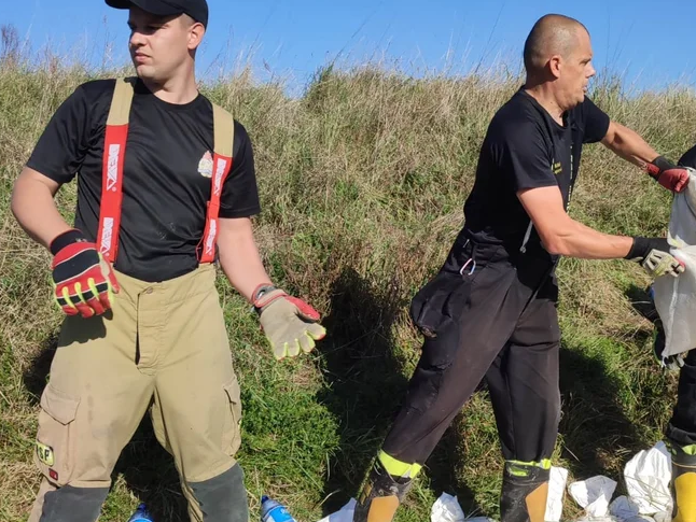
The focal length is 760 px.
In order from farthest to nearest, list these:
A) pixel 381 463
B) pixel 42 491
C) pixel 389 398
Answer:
pixel 389 398 → pixel 381 463 → pixel 42 491

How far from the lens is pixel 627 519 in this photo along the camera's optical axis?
3601 mm

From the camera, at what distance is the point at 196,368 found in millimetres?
2561

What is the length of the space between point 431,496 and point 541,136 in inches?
73.3

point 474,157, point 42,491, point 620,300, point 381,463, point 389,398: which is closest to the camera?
point 42,491

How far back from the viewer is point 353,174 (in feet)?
18.3

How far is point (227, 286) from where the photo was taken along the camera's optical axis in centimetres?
443

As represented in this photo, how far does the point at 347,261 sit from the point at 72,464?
2.47m

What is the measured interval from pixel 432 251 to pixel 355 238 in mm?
500

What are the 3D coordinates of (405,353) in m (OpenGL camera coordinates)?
(0.33, -0.54, -4.37)

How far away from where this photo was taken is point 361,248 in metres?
4.69

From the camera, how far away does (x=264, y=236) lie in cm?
482

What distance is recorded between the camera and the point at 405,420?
292cm

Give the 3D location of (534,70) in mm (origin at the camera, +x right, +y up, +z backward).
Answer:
(708, 722, -2857)

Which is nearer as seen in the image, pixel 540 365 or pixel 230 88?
pixel 540 365

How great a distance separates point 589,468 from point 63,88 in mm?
4926

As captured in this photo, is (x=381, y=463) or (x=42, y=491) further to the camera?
(x=381, y=463)

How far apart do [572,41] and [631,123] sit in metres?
4.75

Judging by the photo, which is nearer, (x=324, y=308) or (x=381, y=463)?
(x=381, y=463)

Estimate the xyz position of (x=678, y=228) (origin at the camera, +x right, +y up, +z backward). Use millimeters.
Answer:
(1385, 137, -3108)

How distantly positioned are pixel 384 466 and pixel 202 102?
1501mm

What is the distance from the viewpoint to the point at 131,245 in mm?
2469

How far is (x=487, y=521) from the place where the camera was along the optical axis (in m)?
3.50
